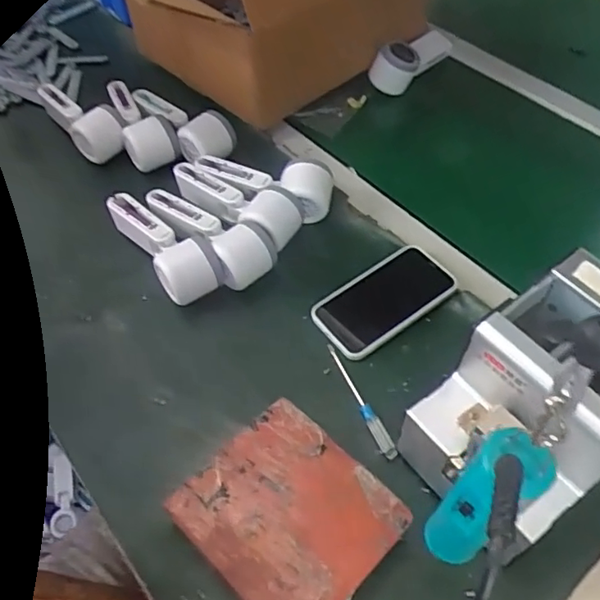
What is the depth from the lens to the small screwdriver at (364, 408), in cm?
52.7
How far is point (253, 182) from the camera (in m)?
0.63
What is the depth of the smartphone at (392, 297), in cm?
58.7
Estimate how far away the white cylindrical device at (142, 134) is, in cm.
74.0
